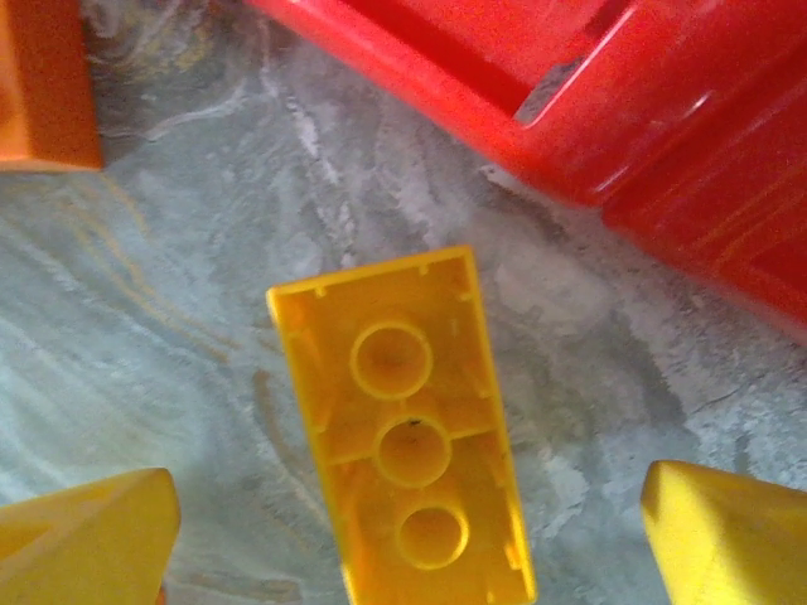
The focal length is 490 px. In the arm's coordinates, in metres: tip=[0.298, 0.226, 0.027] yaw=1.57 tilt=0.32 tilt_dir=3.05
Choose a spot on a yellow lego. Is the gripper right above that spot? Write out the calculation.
Yellow lego: at (404, 429)
Where the gripper would land: (410, 489)
Gap right in the picture ≈ -0.001 m
Gap up in the picture ≈ 0.013 m
Picture right, in the arm's axes = (cos(yaw), sin(yaw)) = (cos(1.57), sin(1.57)) = (0.001, 1.000)
Picture up, in the arm's axes = (-sin(yaw), cos(yaw)) = (-1.000, 0.001)
Move = gap right · picture right + gap up · picture up = -0.001 · (0.001, 1.000) + 0.013 · (-1.000, 0.001) = (-0.013, -0.001) m
Goal = tip + move = (0.298, 0.226) + (-0.013, -0.001) = (0.285, 0.225) m
Distance to move = √((-0.013)² + (-0.001)²) = 0.013 m
Lined up (within 0.02 m)? 0.013 < 0.02, so yes
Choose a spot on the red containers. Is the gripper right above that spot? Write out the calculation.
Red containers: at (656, 126)
Where the gripper would land: (410, 489)
Gap right in the picture ≈ 0.028 m
Gap up in the picture ≈ 0.059 m
Picture right, in the arm's axes = (cos(yaw), sin(yaw)) = (cos(1.57), sin(1.57)) = (0.001, 1.000)
Picture up, in the arm's axes = (-sin(yaw), cos(yaw)) = (-1.000, 0.001)
Move = gap right · picture right + gap up · picture up = 0.028 · (0.001, 1.000) + 0.059 · (-1.000, 0.001) = (-0.059, 0.028) m
Goal = tip + move = (0.298, 0.226) + (-0.059, 0.028) = (0.239, 0.254) m
Distance to move = √((-0.059)² + 0.028²) = 0.065 m
Lined up (within 0.02 m)? 0.065 ≥ 0.02, so no
